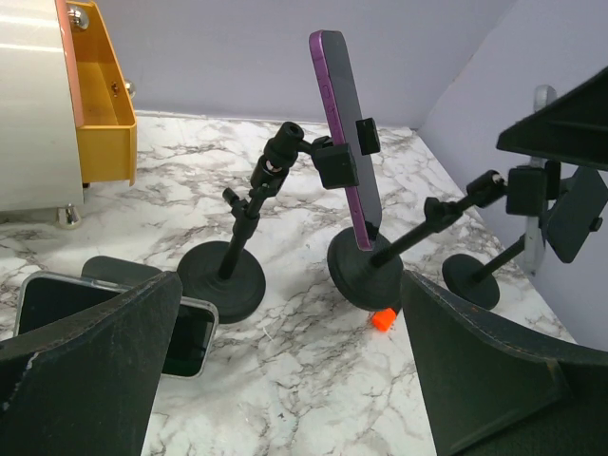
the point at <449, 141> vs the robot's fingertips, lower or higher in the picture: Higher.
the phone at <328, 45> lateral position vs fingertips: 0.02 m right.
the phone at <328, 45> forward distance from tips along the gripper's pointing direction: 0.15 m.
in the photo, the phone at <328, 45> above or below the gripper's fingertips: Above.
